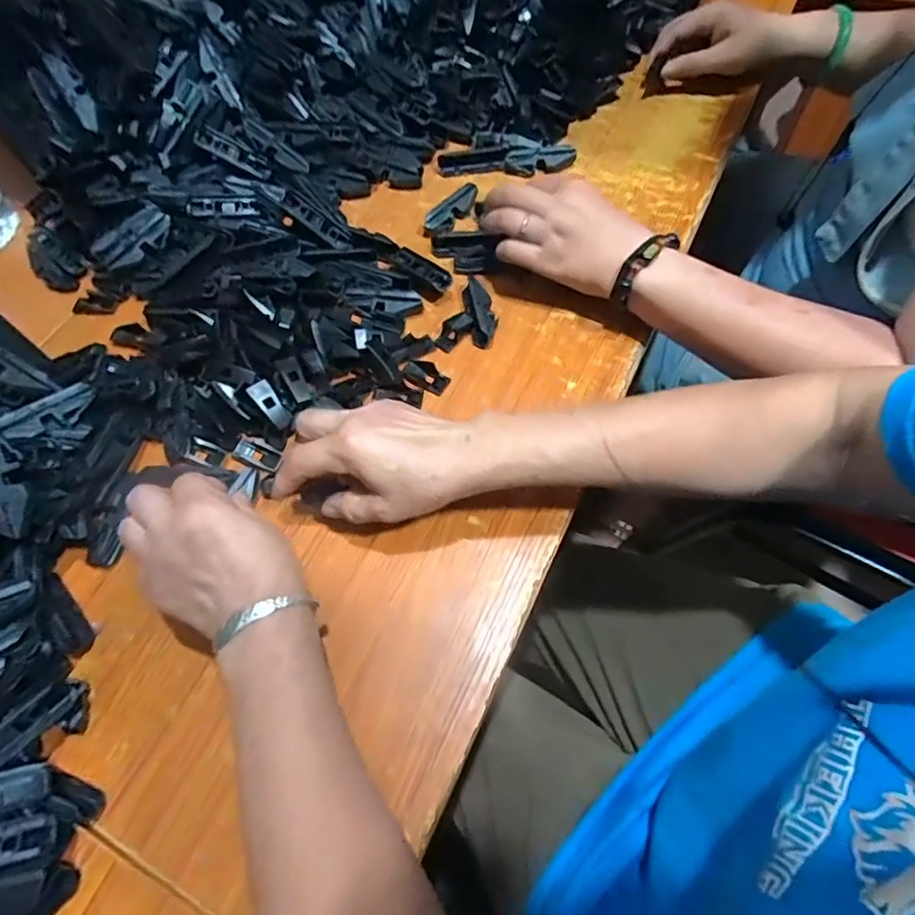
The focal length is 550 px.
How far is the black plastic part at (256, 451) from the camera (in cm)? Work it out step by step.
Opposite edges: (236, 444), (279, 464)
Actual size: about 3.9 cm
Size in pixels = sqrt((279 - 236)^2 + (464 - 444)^2) = 47 px
Depth = focal length * actual size / size in pixels = 550 * 3.9 / 47 = 45.6 cm
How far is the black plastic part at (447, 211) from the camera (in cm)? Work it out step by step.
Opposite edges: (425, 231), (478, 190)
Actual size: about 6.6 cm
Size in pixels = sqrt((478 - 425)^2 + (231 - 190)^2) = 67 px
Depth = focal length * actual size / size in pixels = 550 * 6.6 / 67 = 54.2 cm
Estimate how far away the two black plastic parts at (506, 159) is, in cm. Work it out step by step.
Opposite edges: (437, 164), (575, 160)
Actual size: about 14.4 cm
Size in pixels = sqrt((575 - 437)^2 + (164 - 160)^2) = 138 px
Depth = focal length * actual size / size in pixels = 550 * 14.4 / 138 = 57.4 cm
